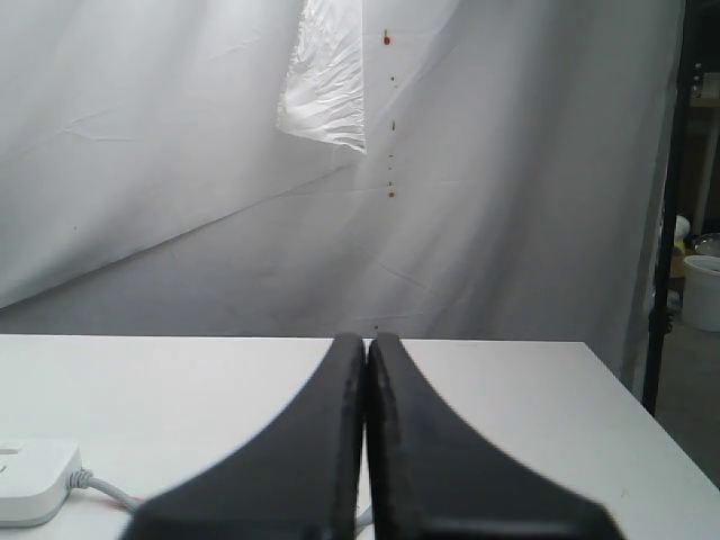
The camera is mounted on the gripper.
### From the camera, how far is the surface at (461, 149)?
89.0 centimetres.

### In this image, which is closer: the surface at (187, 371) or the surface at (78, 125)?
The surface at (187, 371).

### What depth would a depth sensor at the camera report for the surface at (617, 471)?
46.6 centimetres.

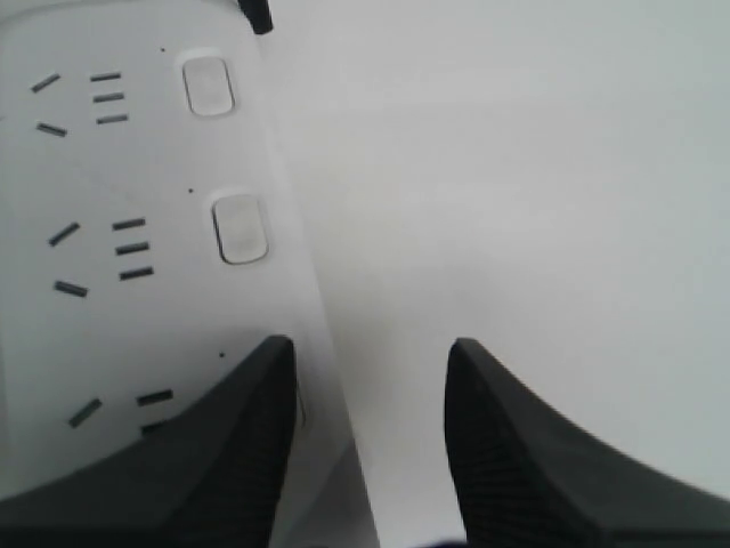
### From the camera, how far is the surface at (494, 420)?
8.5 centimetres.

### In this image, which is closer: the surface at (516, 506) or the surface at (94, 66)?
The surface at (516, 506).

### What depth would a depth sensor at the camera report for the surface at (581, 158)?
19.4 centimetres.

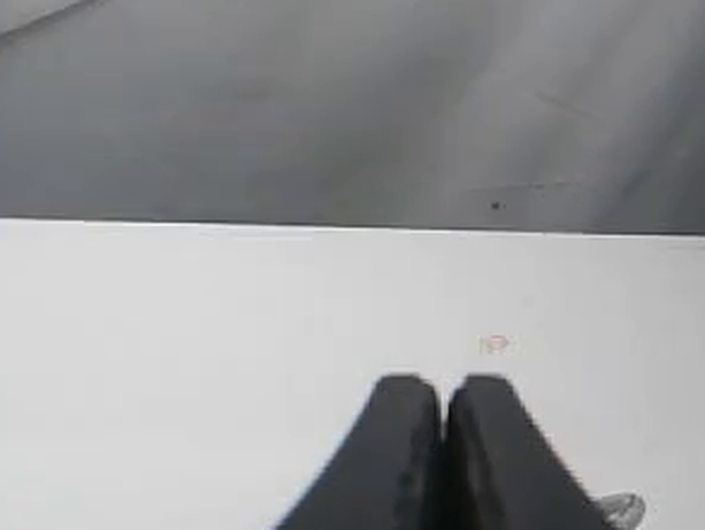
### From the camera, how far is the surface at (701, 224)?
96.1 centimetres.

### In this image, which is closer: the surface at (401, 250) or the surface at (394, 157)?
The surface at (401, 250).

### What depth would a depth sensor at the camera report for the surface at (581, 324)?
60.0 centimetres.

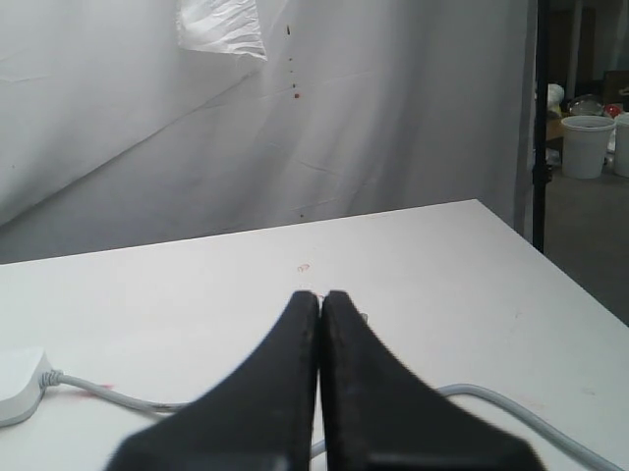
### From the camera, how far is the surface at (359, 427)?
6.0 centimetres.

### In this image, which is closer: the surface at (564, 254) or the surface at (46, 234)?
The surface at (46, 234).

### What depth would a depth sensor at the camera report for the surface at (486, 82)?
90.6 centimetres.

